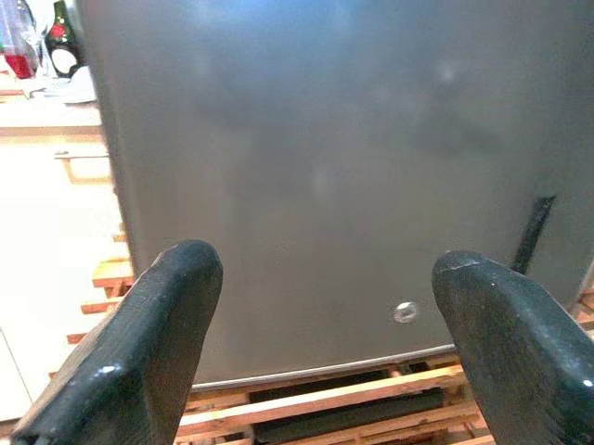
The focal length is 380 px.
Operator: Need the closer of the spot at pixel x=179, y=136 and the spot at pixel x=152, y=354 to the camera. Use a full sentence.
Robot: Of the spot at pixel x=179, y=136 and the spot at pixel x=152, y=354, nearest the camera position is the spot at pixel x=152, y=354.
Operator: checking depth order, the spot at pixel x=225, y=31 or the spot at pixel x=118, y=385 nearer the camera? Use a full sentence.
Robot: Of the spot at pixel x=225, y=31 and the spot at pixel x=118, y=385, the shallower in depth is the spot at pixel x=118, y=385.
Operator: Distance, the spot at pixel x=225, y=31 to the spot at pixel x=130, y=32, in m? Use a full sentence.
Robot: The distance of the spot at pixel x=225, y=31 from the spot at pixel x=130, y=32 is about 0.048 m.
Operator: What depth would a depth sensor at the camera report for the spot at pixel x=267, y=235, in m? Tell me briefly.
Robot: The spot at pixel x=267, y=235 sits 0.251 m from the camera.
